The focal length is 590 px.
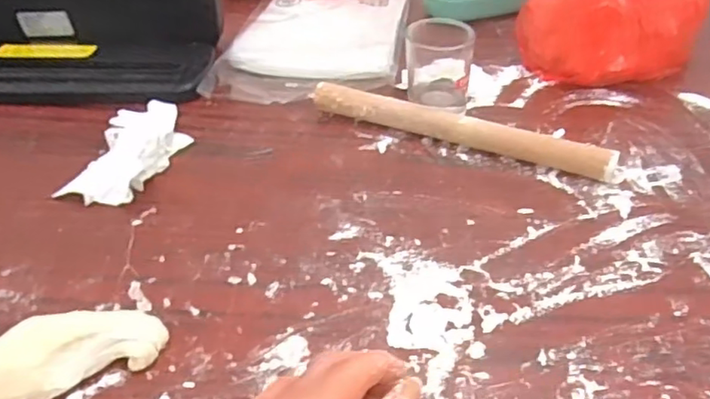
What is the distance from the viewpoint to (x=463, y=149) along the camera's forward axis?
553 millimetres

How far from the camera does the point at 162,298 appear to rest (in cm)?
43.5

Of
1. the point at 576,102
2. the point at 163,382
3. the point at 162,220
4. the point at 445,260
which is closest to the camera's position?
the point at 163,382

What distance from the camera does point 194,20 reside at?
2.307 feet

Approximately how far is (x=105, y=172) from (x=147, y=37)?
0.775 feet

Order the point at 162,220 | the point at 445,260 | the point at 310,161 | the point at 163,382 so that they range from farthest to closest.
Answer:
1. the point at 310,161
2. the point at 162,220
3. the point at 445,260
4. the point at 163,382

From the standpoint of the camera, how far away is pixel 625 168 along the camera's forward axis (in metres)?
0.518

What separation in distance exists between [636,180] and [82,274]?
456mm

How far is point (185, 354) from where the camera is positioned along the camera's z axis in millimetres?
396

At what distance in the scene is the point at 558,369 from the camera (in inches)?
14.25

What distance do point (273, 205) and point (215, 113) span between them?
0.506 ft

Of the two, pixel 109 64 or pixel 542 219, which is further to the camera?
pixel 109 64

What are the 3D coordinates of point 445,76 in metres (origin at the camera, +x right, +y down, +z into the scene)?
(0.100, -0.132, 0.633)

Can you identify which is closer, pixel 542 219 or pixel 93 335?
pixel 93 335

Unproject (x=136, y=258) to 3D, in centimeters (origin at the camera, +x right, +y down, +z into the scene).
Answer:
(-15.7, 4.4, 46.6)

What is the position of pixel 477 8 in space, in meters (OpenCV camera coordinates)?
(0.161, -0.246, 0.756)

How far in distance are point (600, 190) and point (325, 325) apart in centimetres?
27.1

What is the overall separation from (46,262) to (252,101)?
0.797ft

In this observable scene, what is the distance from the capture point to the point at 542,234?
45.7 centimetres

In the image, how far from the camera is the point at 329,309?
41.5cm

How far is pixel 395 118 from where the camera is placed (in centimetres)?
57.2

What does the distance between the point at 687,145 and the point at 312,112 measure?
14.93 inches

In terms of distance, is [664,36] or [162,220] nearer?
[162,220]
